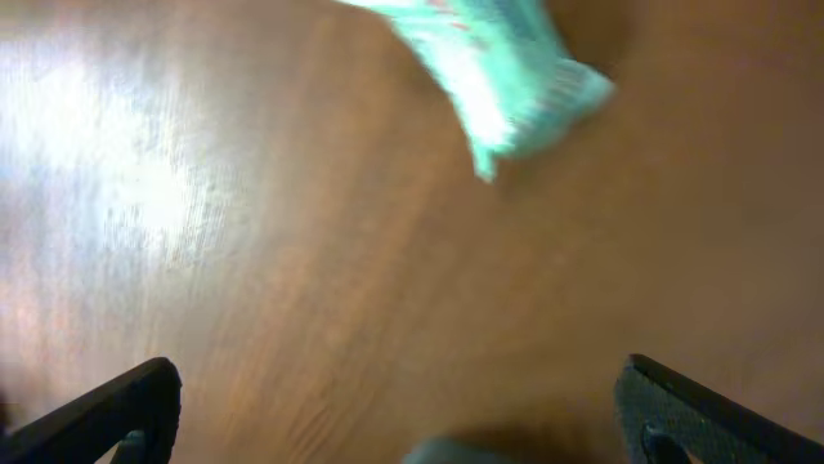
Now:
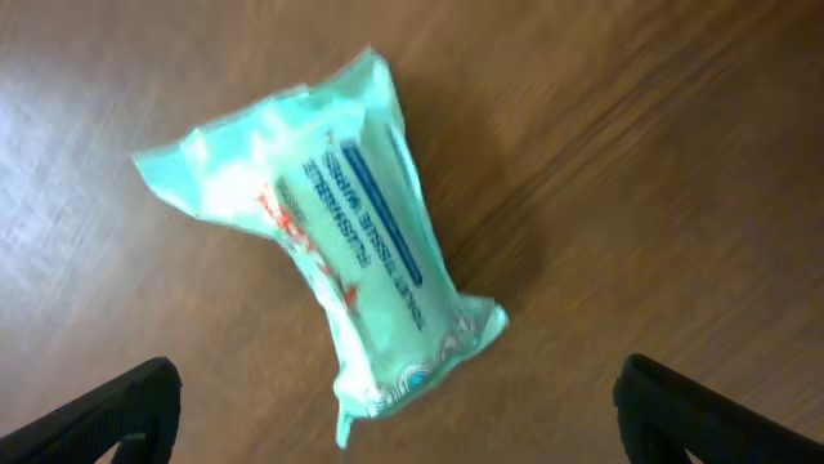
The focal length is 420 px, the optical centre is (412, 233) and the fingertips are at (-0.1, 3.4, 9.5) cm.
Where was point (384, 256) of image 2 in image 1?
[507, 13]
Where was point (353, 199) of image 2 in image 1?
out of view
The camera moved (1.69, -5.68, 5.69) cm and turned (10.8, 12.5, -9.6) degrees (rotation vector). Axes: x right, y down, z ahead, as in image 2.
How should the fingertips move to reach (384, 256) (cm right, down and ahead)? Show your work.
Same point in image 1: (507, 13)
Lens distortion: small
Corrected for the turn = (507, 13) rotated by (-10.8, -12.5, 9.6) degrees = (436, 120)
Parallax in y = 120 - 256 = -136 px
Pixels from centre = 120 - 233 = -113 px
Depth = (focal length × move down - pixels from centre × move ahead) / parallax = (420 × (-5.68) - (-113) × 5.69) / (-136) = (-2385.6 - (-642.97)) / (-136) = -1742.63 / (-136) = 12.8 cm
Right of the camera = (x - centre x) × depth / focal length = (384 - 412) × 12.8 / 420 = -0.9 cm
Down from the camera = (y - centre y) × depth / focal length = (256 - 233) × 12.8 / 420 = 0.7 cm
Offset = (right, down, depth) - fingertips = (-0.9, 0.7, 12.8) - (-0.1, 3.4, 9.5) = (-0.8, -2.7, 3.3) cm
Between the fingers? no
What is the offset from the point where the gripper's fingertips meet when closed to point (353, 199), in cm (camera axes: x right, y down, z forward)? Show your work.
Same point in image 1: out of view, so can't triangulate
Estimated depth ≈ 12.3 cm
Right of the camera = (x - centre x) × depth / focal length = (353 - 412) × 12.3 / 420 = -1.7 cm
Down from the camera = (y - centre y) × depth / focal length = (199 - 233) × 12.3 / 420 = -1.0 cm
Offset = (right, down, depth) - fingertips = (-1.7, -1.0, 12.3) - (-0.1, 3.4, 9.5) = (-1.6, -4.4, 2.8) cm
Between the fingers? no
